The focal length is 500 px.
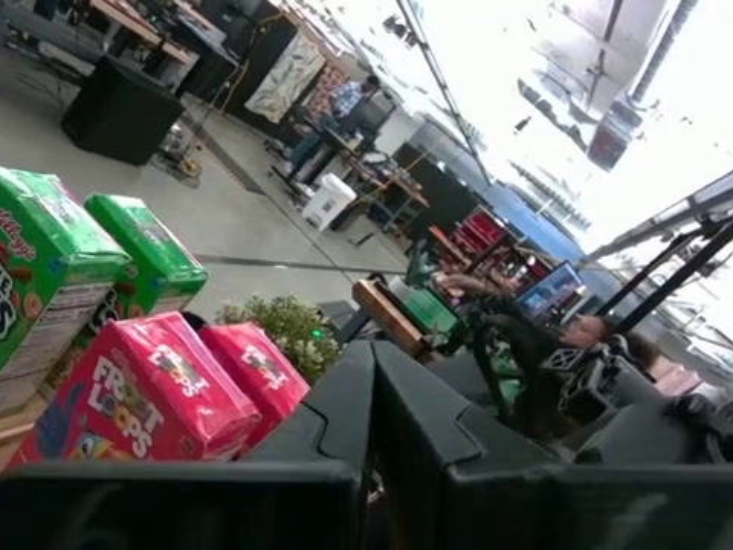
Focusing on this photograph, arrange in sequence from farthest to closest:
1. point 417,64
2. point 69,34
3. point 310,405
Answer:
1. point 417,64
2. point 69,34
3. point 310,405

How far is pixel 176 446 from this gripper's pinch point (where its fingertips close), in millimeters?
128

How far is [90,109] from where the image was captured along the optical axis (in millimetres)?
3112

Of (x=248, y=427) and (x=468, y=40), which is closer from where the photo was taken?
(x=248, y=427)

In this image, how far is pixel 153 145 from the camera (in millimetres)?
3511

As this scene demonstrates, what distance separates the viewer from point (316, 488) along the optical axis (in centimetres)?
3.4

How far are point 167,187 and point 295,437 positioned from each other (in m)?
3.97

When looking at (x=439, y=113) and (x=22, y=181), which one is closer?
(x=22, y=181)

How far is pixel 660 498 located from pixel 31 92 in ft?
13.90

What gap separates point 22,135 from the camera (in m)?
2.78

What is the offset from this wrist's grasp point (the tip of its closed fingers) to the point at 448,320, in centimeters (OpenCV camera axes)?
(34.0, 17.2, 202.4)

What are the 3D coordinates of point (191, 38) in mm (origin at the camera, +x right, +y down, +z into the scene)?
(-1313, -1771, 3620)

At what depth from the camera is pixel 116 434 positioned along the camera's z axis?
209 mm

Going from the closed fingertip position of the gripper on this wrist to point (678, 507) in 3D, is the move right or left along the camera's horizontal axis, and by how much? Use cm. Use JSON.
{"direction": "right", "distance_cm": 2.1}

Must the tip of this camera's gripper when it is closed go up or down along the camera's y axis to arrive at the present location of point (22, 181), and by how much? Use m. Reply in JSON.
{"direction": "up", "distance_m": 0.067}

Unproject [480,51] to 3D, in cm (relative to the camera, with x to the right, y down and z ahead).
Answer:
(108.6, -215.3, 485.1)

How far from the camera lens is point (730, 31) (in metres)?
2.81

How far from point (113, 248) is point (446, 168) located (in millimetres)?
5219

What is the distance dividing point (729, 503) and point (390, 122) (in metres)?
5.60

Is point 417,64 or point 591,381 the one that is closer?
point 591,381

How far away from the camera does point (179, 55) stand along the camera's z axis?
135.47 inches

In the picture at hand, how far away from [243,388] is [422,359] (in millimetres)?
1614

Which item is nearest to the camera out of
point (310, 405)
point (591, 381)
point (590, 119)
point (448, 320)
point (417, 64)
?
point (310, 405)

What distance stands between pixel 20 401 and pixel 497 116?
5118 mm

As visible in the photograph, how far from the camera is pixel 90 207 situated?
0.27 metres

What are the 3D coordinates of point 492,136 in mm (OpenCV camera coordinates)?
(1219, -1348, 4936)

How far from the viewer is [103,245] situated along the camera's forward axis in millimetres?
239
